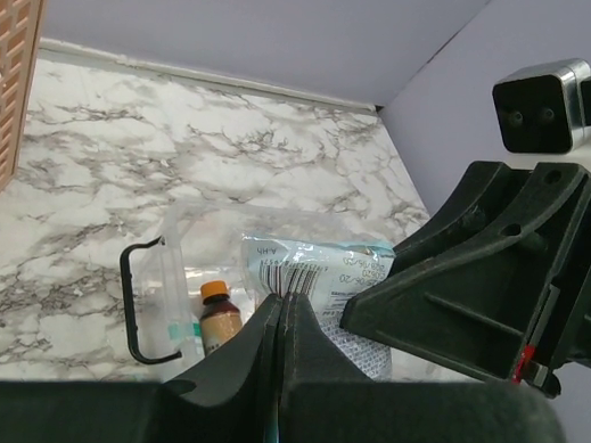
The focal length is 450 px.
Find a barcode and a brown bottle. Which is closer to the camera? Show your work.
Barcode: pixel (282, 278), depth ≈ 15.4 cm
Brown bottle: pixel (222, 323), depth ≈ 45.6 cm
Comparison: 15.4 < 45.6
Answer: barcode
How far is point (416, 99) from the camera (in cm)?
92.6
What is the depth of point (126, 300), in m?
0.374
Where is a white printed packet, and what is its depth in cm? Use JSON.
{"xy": [330, 272], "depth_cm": 15.9}
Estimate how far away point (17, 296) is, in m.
0.400
